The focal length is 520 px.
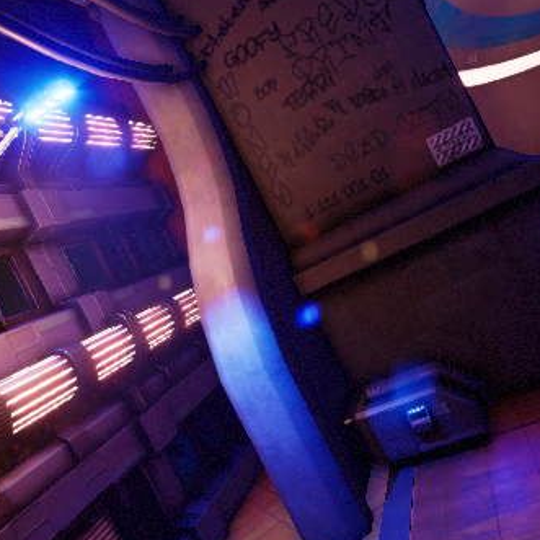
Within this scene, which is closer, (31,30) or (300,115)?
(31,30)

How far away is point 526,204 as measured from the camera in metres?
9.75

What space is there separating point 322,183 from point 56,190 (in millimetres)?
5664

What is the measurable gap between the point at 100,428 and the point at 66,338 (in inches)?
67.4

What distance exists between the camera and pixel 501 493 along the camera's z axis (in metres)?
7.64

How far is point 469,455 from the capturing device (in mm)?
8994

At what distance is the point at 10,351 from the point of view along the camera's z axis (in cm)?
788

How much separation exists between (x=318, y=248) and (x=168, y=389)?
4417 mm

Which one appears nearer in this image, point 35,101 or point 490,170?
point 35,101

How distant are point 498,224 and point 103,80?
36.2 feet

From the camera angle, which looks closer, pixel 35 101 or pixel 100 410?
pixel 35 101

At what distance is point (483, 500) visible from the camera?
25.2ft

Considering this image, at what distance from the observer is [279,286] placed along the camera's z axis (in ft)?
33.3

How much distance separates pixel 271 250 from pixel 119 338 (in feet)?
11.3

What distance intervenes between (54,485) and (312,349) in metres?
5.03

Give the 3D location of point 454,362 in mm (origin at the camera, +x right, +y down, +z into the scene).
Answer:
(3685, 1870, 10637)

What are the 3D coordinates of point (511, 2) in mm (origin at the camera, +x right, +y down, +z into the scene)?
(12326, -13725, 27205)

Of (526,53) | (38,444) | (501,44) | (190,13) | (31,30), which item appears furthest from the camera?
(526,53)

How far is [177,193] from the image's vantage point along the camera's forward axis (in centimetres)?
1448

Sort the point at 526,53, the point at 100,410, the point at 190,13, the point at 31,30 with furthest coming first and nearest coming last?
the point at 526,53
the point at 190,13
the point at 100,410
the point at 31,30

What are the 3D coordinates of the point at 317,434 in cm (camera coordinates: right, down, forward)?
(72, 257, 817)

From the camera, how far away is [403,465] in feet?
31.5

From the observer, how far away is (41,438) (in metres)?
8.11
